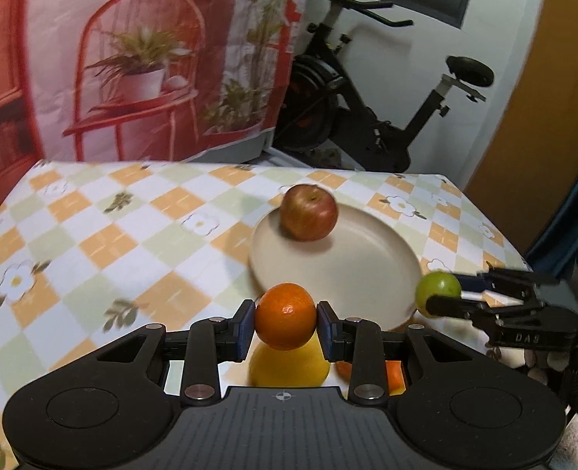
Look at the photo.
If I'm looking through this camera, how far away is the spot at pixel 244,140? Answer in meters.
1.205

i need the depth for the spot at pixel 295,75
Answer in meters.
1.220

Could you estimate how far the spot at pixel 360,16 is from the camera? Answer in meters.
1.150

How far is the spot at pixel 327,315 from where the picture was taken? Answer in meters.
0.128

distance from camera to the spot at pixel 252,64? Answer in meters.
0.958

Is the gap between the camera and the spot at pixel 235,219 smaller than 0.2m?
No.

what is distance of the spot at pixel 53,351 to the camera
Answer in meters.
0.175

